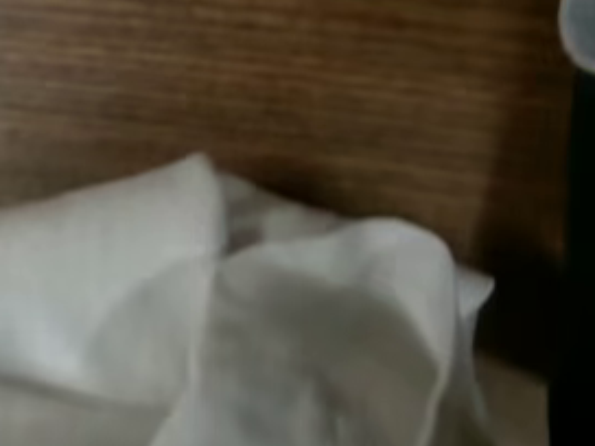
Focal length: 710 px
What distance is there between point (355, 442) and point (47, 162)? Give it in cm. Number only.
7.4
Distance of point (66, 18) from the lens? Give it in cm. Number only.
12.5
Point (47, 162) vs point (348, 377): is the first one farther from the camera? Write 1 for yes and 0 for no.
1
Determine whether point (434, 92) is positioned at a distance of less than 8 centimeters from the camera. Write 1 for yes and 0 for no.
0
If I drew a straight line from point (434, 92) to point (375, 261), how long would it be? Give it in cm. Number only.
3.4
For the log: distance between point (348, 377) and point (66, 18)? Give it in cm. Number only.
7.9
